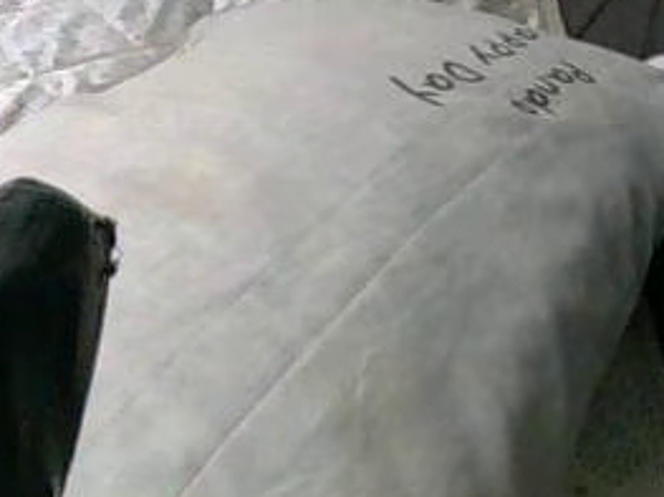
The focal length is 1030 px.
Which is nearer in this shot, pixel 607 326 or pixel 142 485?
pixel 142 485

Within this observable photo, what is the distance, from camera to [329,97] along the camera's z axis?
487mm

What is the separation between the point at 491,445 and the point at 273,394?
3.41 inches

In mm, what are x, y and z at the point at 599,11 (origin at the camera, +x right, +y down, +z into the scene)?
(221, -195, 827)

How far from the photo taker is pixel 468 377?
39.5cm

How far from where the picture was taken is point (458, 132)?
1.588ft

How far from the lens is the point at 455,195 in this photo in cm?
45.3

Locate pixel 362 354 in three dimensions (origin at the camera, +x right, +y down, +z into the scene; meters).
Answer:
(0.012, 0.038, 0.380)

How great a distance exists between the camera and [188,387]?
354 mm

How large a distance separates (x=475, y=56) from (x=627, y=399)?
21.2 centimetres

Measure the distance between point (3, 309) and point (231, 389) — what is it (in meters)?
0.28

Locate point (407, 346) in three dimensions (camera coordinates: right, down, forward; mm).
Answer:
(30, 36, 390)

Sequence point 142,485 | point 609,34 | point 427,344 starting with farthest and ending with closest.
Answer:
point 609,34
point 427,344
point 142,485

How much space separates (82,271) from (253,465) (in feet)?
0.85

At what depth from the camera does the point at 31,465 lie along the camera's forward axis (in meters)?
0.08

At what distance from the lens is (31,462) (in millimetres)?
82

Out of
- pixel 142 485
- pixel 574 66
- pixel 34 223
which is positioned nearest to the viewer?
pixel 34 223

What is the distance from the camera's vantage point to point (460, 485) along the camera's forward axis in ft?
1.21

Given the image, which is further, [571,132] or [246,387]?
[571,132]

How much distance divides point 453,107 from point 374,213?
0.318 ft

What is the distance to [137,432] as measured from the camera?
34.0 cm

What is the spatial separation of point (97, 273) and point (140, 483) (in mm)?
246
